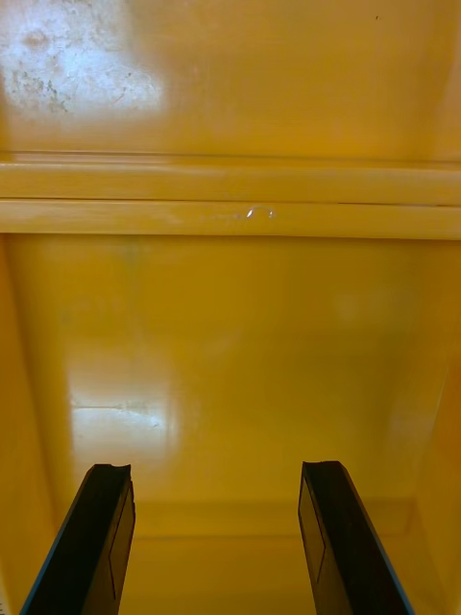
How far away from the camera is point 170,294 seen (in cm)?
24.8

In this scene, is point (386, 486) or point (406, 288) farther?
point (386, 486)

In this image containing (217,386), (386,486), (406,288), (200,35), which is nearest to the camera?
(200,35)

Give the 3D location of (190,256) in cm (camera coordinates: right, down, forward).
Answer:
(-1.9, -2.7, 23.9)

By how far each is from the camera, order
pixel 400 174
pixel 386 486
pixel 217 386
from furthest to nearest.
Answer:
pixel 386 486 → pixel 217 386 → pixel 400 174

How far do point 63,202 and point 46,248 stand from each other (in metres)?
0.084

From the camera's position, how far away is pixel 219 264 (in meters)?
0.242

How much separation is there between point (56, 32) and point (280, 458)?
314mm

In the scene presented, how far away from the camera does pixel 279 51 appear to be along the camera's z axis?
203mm

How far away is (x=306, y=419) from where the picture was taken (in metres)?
0.283

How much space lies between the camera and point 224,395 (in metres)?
0.275

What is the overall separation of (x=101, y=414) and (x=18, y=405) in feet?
0.185

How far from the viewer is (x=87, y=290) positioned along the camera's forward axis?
246mm

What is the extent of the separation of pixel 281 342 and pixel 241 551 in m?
0.190

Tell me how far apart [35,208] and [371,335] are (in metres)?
0.219

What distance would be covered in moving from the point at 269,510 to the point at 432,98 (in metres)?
0.318

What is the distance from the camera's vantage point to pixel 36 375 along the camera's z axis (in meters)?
0.268

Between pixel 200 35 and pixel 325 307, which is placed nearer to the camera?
pixel 200 35

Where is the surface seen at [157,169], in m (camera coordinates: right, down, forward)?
(-0.027, -0.055, 0.161)

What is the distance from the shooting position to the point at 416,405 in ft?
0.923

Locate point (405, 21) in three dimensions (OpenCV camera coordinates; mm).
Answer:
(99, -148, 199)

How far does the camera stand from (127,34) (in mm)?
199

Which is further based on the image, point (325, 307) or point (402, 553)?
point (402, 553)
